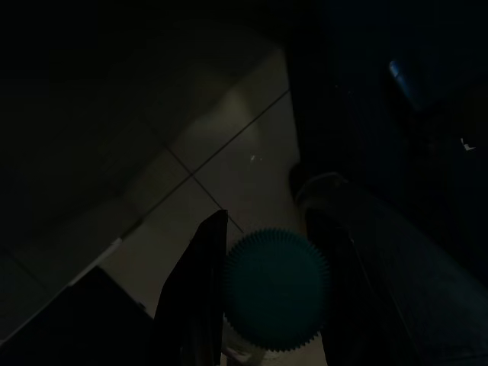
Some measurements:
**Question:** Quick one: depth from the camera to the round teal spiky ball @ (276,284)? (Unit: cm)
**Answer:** 7.7

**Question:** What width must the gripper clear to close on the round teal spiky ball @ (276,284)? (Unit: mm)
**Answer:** 26

